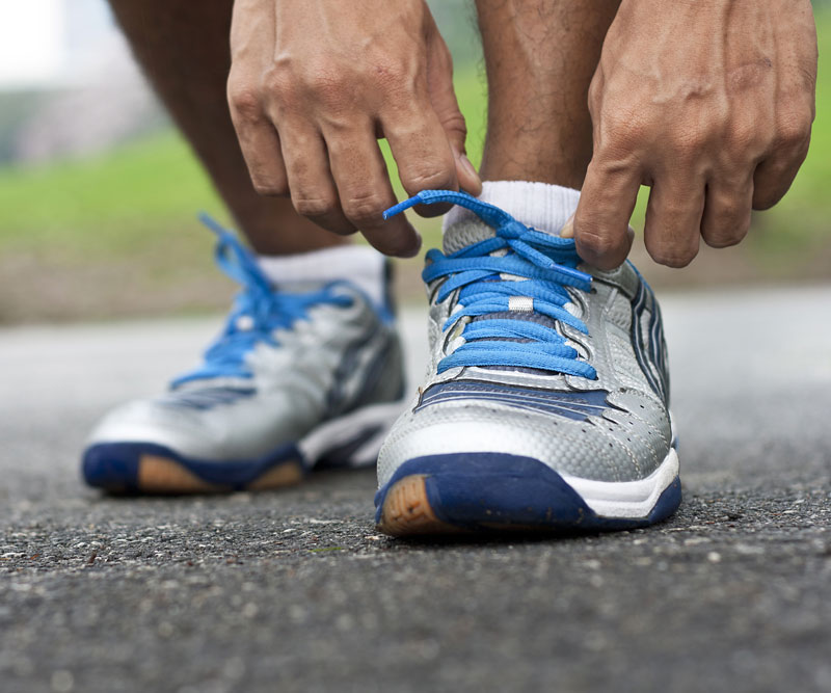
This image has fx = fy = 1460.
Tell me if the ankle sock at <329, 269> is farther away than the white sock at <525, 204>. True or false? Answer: True.
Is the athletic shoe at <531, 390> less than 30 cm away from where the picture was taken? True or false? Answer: False.
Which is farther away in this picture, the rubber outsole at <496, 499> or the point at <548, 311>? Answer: Looks like the point at <548, 311>.
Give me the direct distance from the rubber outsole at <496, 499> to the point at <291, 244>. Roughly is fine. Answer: 41 cm
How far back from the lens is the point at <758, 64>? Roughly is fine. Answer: Roughly 58 cm from the viewpoint.
